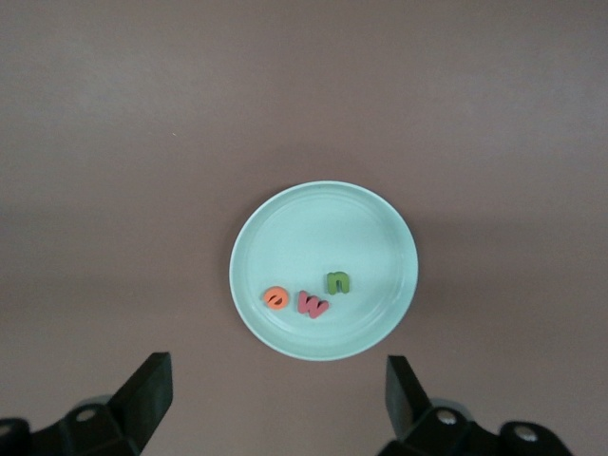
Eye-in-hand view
If I'm looking through this camera, how far away is the round pale mint-green plate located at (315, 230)? Use a full sentence. Seen from the camera, the round pale mint-green plate lies at a depth of 39 cm.
Tell me the sideways distance I'd have to cover to line up with the round pale mint-green plate. Use a full sentence. The TCP must translate sideways to align with the round pale mint-green plate, by 2 cm right.
In the wrist image, what vertical offset does the round pale mint-green plate have from the end effector's pointing axis? Use a full sentence. Relative to where the jaws point in the wrist view, the round pale mint-green plate is 3 cm up.
